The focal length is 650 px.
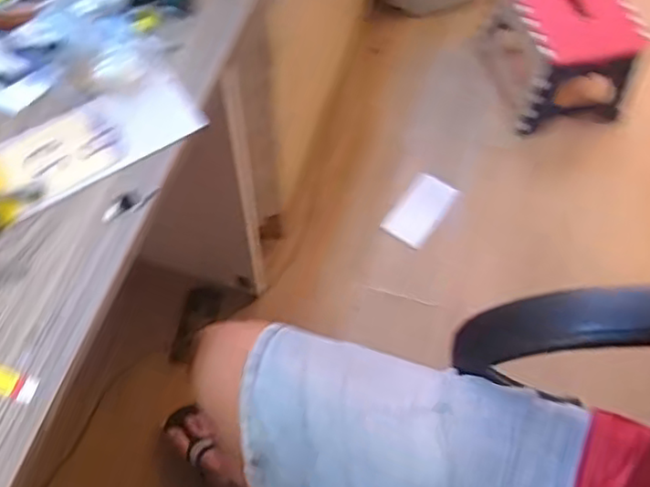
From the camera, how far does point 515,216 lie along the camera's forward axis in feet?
4.759

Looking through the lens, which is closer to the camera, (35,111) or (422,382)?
(35,111)

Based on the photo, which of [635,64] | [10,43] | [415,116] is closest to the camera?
[10,43]

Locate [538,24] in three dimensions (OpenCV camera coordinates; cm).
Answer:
(41.4, -43.1, 132.4)

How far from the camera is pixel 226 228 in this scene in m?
1.161

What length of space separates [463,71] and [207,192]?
2.255 ft

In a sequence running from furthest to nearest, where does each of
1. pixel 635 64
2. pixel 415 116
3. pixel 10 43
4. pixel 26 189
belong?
pixel 415 116
pixel 635 64
pixel 10 43
pixel 26 189

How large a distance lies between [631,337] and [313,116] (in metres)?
0.949

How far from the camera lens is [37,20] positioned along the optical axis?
54.6 cm

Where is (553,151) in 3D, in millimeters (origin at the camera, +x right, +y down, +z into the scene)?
(484, -197, 1452)

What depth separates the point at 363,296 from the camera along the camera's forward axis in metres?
1.263

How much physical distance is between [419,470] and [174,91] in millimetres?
376

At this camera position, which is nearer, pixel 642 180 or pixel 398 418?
pixel 398 418

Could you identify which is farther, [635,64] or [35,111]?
[635,64]

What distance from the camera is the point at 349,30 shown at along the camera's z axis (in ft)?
4.582

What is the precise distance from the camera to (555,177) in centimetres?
145.3

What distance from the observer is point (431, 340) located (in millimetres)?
1253

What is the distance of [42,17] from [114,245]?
230 mm

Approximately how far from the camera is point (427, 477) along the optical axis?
1.825ft

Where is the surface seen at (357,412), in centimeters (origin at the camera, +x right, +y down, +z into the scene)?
(2.7, 14.8, 57.7)

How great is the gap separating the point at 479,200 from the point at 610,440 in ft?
3.068

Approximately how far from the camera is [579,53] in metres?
1.296

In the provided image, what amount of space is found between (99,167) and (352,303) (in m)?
0.807
